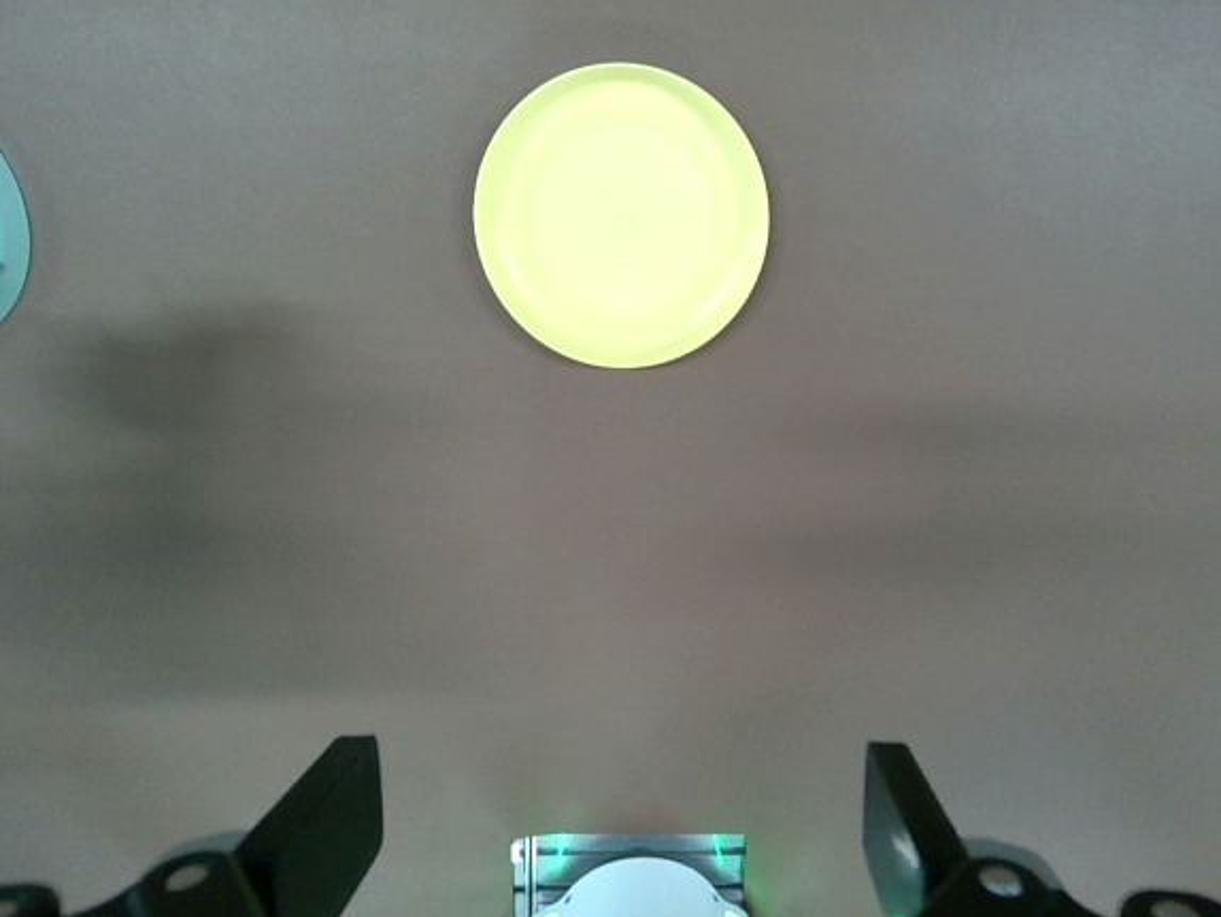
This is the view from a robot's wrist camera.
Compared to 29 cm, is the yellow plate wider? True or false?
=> False
